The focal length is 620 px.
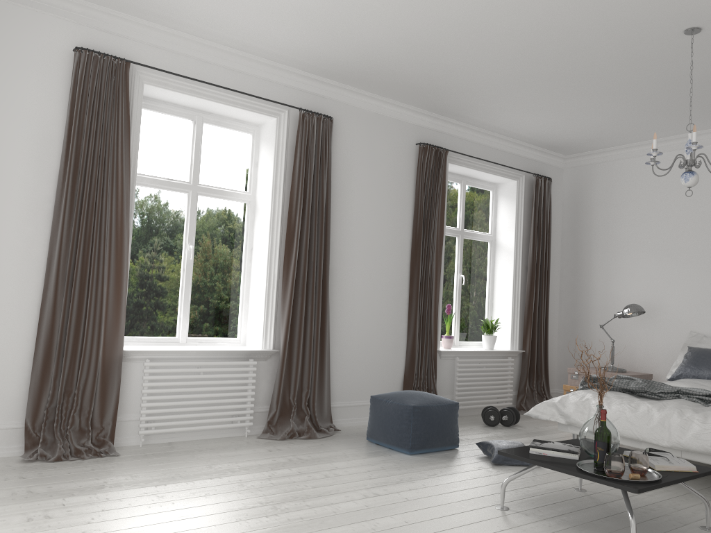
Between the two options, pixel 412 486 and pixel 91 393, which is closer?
pixel 412 486

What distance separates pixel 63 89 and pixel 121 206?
86cm

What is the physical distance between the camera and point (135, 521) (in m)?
2.90

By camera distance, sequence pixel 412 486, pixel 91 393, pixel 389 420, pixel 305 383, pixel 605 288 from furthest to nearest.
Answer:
pixel 605 288
pixel 305 383
pixel 389 420
pixel 91 393
pixel 412 486

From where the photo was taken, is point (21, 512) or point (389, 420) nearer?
point (21, 512)

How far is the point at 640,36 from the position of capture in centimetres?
423

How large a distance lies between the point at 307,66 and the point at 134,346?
263 cm

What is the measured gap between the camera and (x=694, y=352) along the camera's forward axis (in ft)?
18.6

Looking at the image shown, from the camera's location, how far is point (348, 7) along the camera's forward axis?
4.05m

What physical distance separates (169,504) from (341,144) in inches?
135

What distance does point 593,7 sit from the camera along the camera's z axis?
12.7ft

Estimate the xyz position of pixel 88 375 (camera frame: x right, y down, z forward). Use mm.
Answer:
(-1779, 724, 4104)

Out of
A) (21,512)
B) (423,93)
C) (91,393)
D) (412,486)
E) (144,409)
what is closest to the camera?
(21,512)

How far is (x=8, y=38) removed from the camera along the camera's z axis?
13.0 feet

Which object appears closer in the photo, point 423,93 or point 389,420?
point 389,420

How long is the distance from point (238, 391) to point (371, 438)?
43.7 inches

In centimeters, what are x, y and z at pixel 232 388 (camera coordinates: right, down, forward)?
(-95, 94, 473)

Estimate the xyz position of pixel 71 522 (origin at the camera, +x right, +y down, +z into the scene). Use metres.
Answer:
(-1.31, 1.18, 2.85)

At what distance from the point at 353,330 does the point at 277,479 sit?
2.04 meters

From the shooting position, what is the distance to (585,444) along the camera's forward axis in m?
3.36

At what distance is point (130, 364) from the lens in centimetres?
438

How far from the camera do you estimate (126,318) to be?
4714 mm

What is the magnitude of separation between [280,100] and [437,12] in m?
1.64
